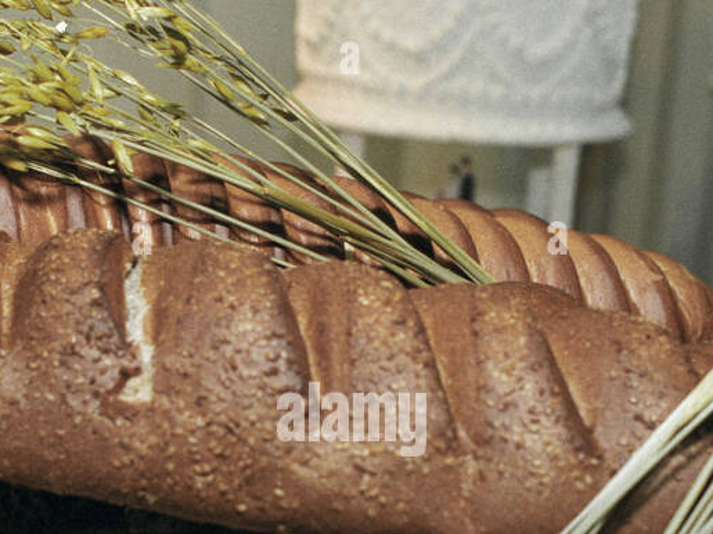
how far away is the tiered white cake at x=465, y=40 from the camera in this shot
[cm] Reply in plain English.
The distance between the lens and the tiered white cake at x=465, y=40 is 114.9 cm.
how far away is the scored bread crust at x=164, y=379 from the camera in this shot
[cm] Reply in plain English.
The distance between the lens and the scored bread crust at x=164, y=379 is 62.6 cm.
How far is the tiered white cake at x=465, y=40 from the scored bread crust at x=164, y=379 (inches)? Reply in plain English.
Measured in 3D, the distance from the tiered white cake at x=465, y=40 to the scored bread crust at x=164, y=379 is 24.0 in.
